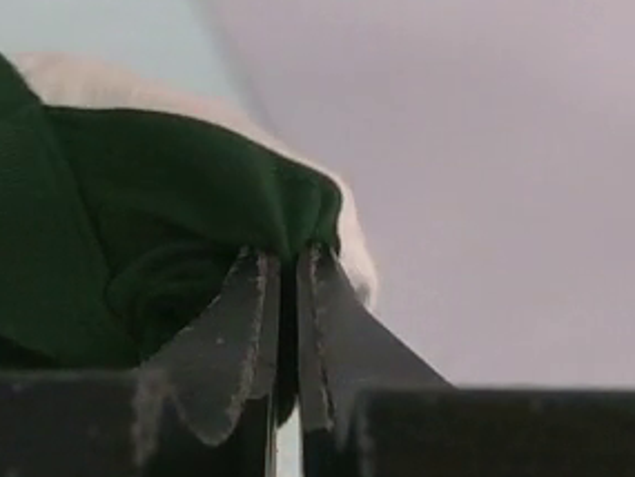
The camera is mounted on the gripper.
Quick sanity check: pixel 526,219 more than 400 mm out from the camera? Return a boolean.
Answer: True
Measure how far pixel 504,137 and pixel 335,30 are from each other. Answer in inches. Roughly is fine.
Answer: Roughly 6 in.
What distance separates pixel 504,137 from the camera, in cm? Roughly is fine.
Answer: Roughly 56 cm.
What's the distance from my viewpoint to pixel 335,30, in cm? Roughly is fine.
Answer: Roughly 60 cm.
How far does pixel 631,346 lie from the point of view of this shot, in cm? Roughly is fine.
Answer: Roughly 58 cm.
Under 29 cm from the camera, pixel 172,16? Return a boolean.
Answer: False
